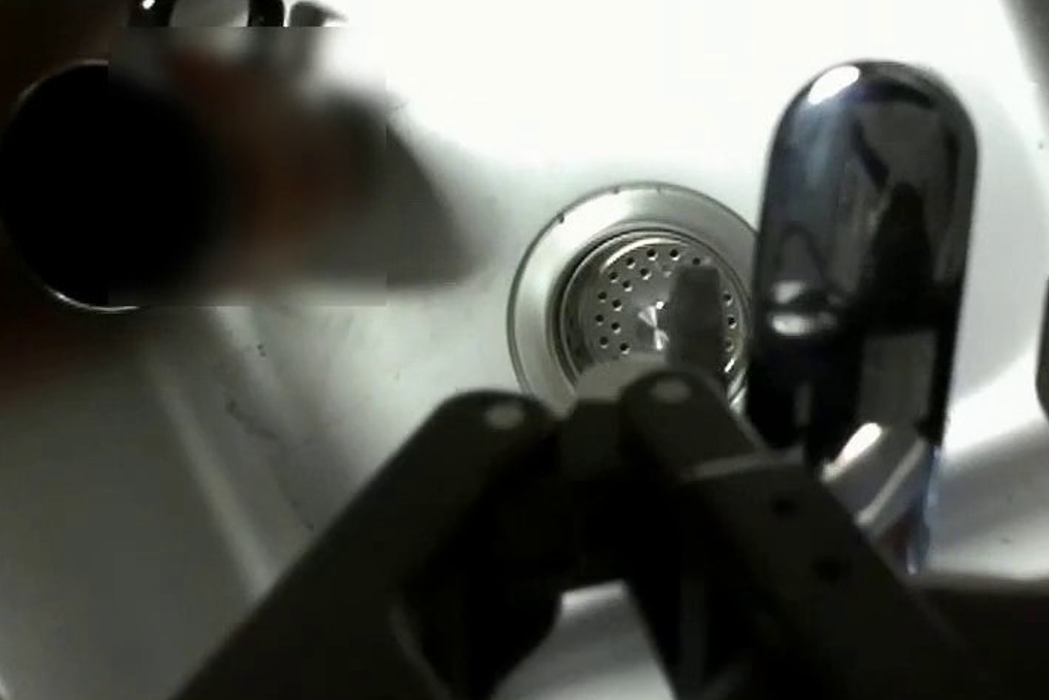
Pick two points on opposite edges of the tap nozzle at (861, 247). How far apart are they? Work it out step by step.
Actual size ≈ 5.2 cm
Endpoints: (839, 450), (882, 62)
Size in pixels = √((882 − 839)² + (450 − 62)²) = 390 px
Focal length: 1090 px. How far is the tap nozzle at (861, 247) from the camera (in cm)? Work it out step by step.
Distance from the camera = focal length × actual size ÷ size in pixels = 1090 × 5.2 ÷ 390 = 14.5 cm
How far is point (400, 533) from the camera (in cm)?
9.7
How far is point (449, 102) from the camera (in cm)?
47.0
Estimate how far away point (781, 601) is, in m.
0.084
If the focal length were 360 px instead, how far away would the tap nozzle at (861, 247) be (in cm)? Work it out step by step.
Distance from the camera = focal length × actual size ÷ size in pixels = 360 × 5.2 ÷ 390 = 4.8 cm
